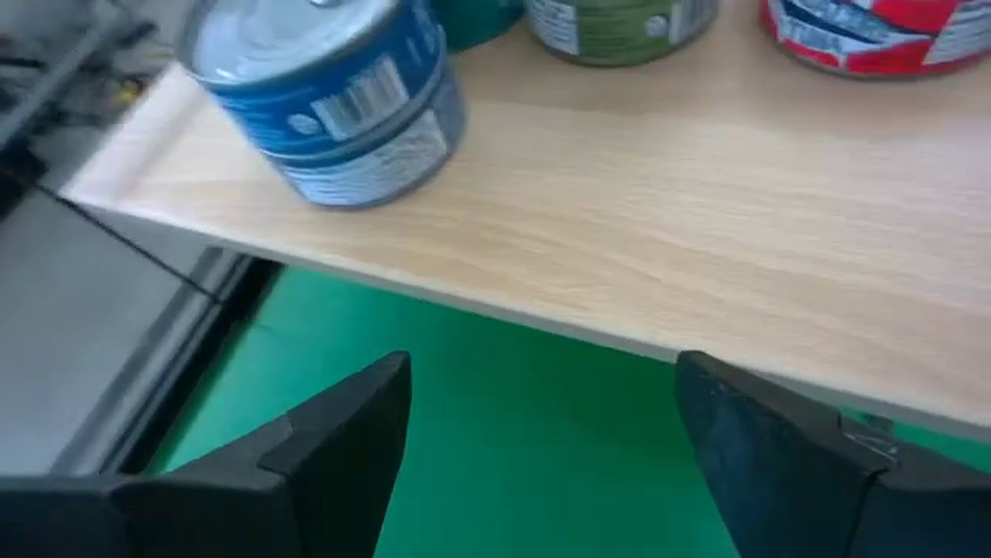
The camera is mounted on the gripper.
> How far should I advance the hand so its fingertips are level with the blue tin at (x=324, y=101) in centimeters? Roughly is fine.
7 cm
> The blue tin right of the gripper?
No
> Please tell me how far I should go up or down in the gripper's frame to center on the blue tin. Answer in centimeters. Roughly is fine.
6 cm up
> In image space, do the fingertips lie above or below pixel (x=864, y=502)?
Above
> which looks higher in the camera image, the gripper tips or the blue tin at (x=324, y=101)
The blue tin at (x=324, y=101)
